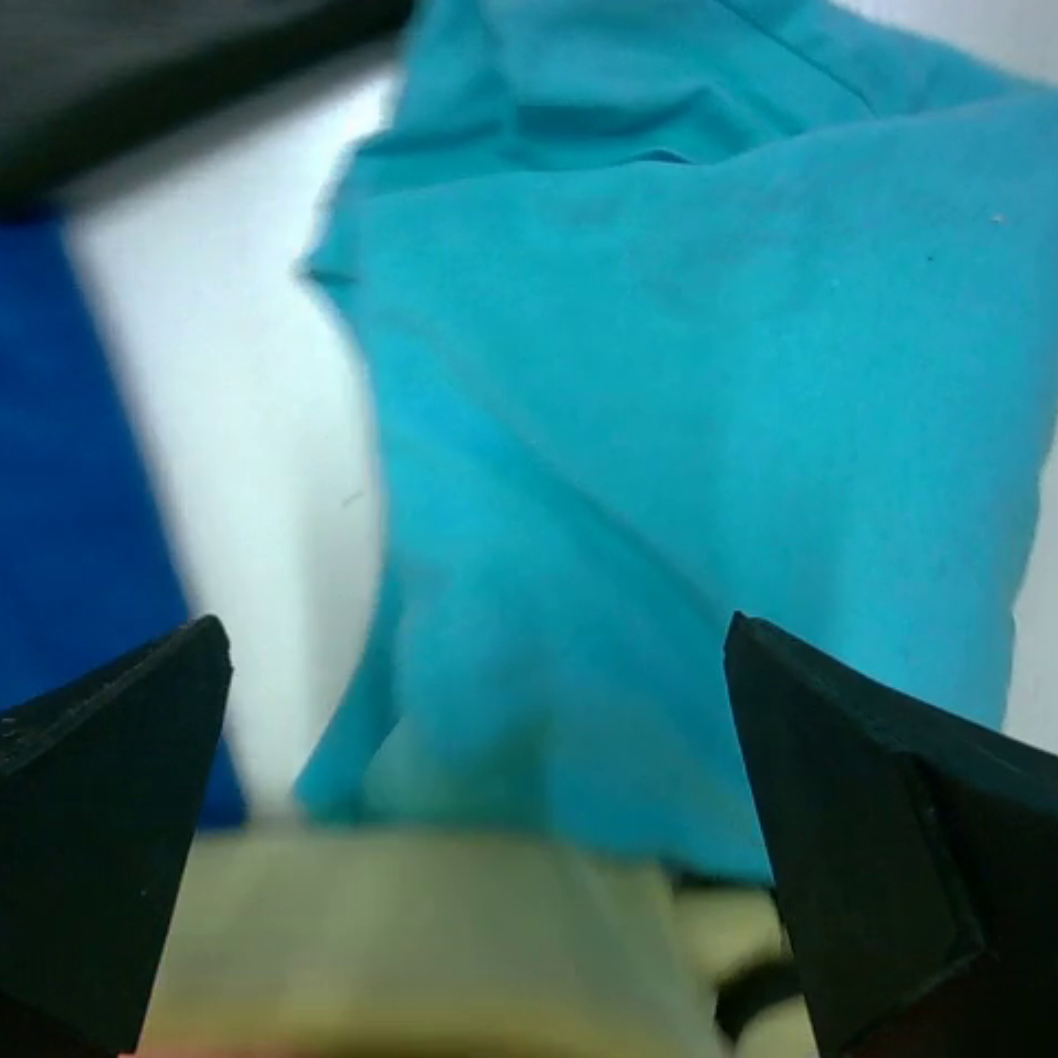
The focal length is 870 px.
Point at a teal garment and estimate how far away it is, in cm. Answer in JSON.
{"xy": [726, 397], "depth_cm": 22.2}
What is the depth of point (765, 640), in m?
0.131
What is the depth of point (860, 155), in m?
0.212
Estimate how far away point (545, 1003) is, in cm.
18.5
